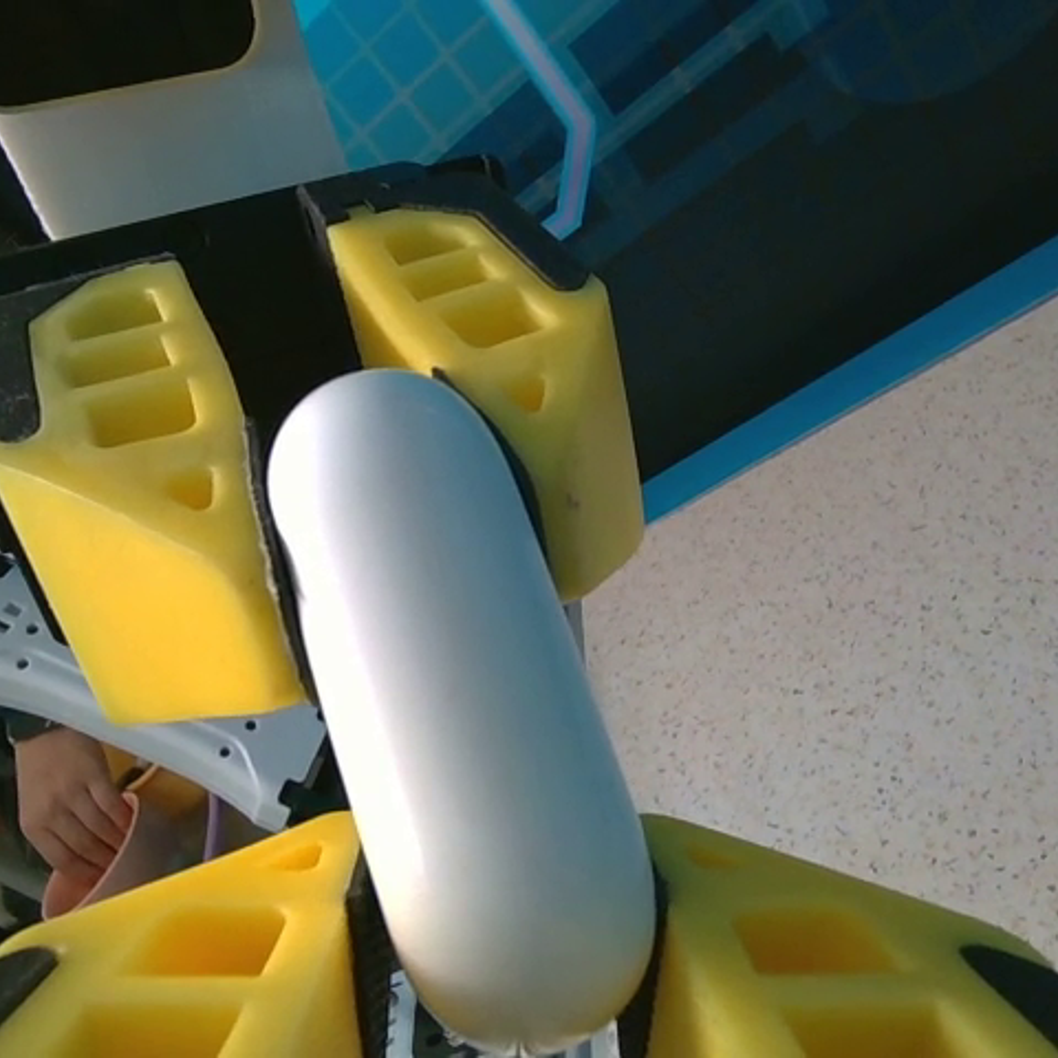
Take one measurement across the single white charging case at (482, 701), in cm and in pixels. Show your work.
Physical size ≈ 2.1 cm
Edges: (336, 750), (583, 668)
Size in pixels = √((583 − 336)² + (750 − 668)²) = 260 px
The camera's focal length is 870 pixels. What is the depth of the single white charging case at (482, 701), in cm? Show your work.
Depth = focal length × physical size ÷ size in pixels = 870 × 2.1 ÷ 260 = 7.0 cm
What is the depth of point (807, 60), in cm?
53.4
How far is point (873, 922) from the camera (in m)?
0.065
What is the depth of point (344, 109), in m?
0.562
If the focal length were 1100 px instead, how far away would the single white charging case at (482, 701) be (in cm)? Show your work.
Depth = focal length × physical size ÷ size in pixels = 1100 × 2.1 ÷ 260 = 8.9 cm
